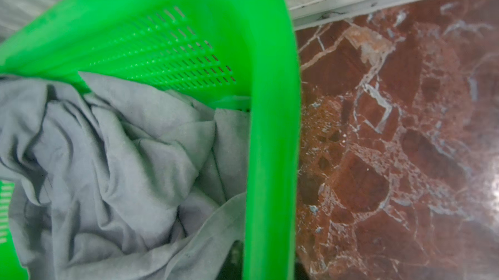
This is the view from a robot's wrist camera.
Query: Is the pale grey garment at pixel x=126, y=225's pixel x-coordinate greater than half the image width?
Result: no
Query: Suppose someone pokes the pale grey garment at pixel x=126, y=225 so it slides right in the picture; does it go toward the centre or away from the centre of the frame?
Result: toward the centre
